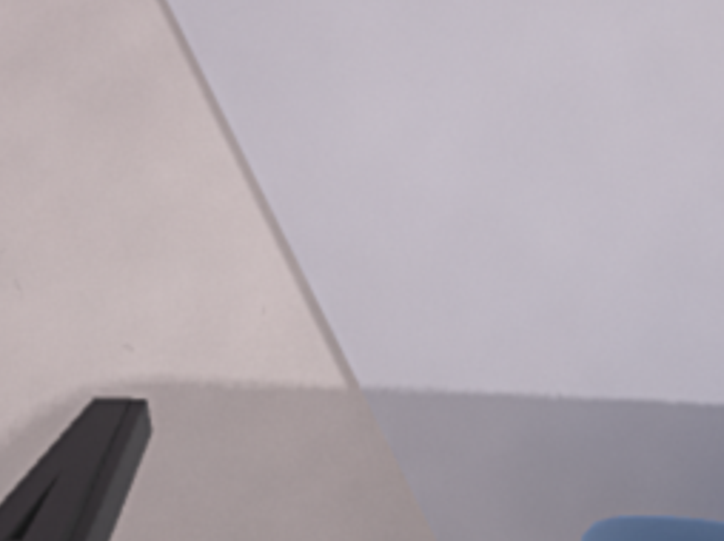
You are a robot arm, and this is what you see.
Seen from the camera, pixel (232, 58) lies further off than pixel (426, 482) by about 4.4 cm.
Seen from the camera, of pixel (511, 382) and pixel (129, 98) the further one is pixel (129, 98).
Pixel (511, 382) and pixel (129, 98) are 13.1 cm apart.
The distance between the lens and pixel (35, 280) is 25.9 cm.
